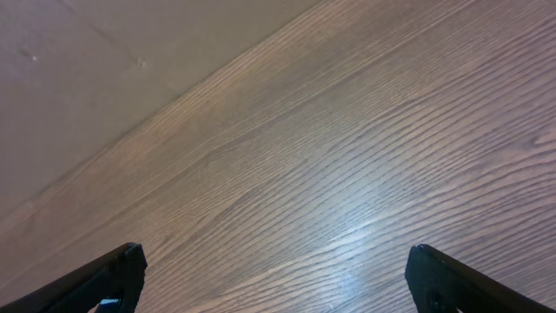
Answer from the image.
Question: Compute the depth of the spot at pixel column 182, row 216 in camera coordinates. Report lengths in inches.
Answer: 18.8

Question: I'd like to know the distance between the spot at pixel column 465, row 185 and the spot at pixel column 181, row 80. Report lengths in inches.
Answer: 19.4

Question: How far is the spot at pixel column 549, row 122 from where the picture was taken (inches)?
Answer: 12.8

